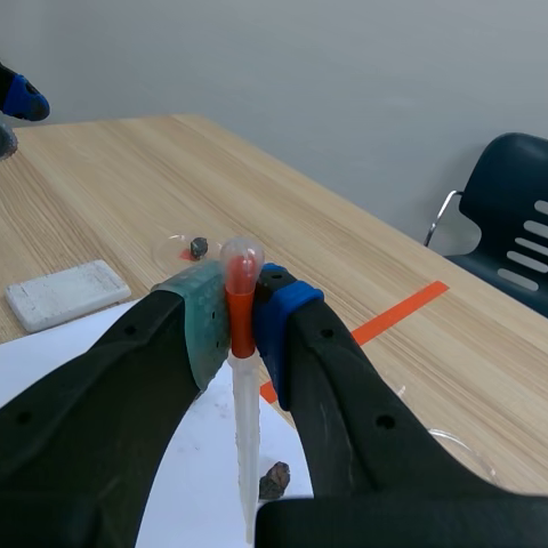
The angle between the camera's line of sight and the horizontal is 35°.
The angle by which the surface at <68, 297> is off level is 1°.
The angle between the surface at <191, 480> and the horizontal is 1°.
